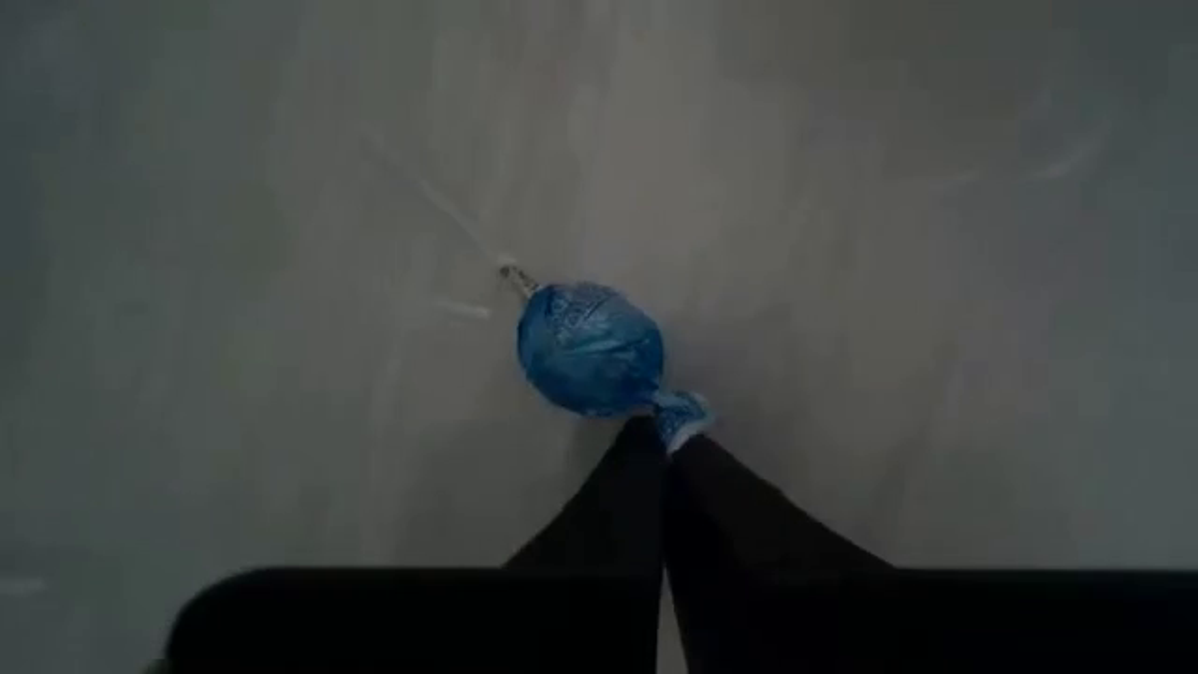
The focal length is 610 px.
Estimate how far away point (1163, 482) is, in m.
0.105
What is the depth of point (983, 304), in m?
0.111
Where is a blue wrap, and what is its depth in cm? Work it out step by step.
Pixel: (588, 337)
Edge pixels: (517, 350), (663, 350)
Apparent span = 663 − 517 = 146 px
Actual span ≈ 2.5 cm
Depth = focal length × actual span ÷ apparent span = 610 × 2.5 ÷ 146 = 10.4 cm
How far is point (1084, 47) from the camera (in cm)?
11.2
